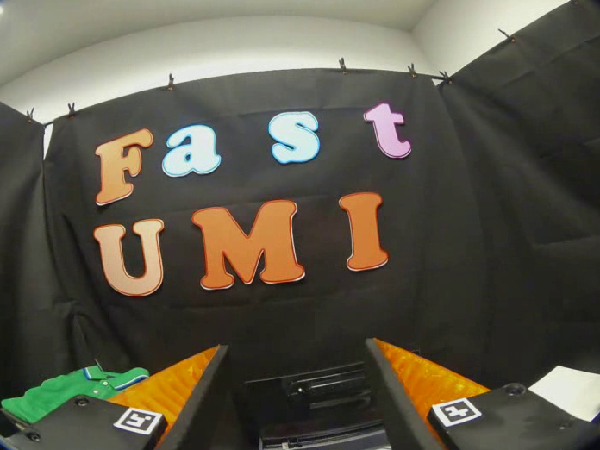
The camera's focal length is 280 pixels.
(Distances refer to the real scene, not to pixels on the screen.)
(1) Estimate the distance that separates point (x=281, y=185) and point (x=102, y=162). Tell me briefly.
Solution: The straight-line distance between point (x=281, y=185) and point (x=102, y=162) is 844 millimetres.
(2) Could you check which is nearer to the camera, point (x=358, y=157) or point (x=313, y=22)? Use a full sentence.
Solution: In this photo, of point (x=358, y=157) and point (x=313, y=22), the one closer to the camera is point (x=358, y=157).
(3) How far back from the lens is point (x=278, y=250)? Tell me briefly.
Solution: Looking through the camera, point (x=278, y=250) is about 1005 millimetres away.
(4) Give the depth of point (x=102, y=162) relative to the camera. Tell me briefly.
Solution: Point (x=102, y=162) has a depth from the camera of 1030 millimetres.
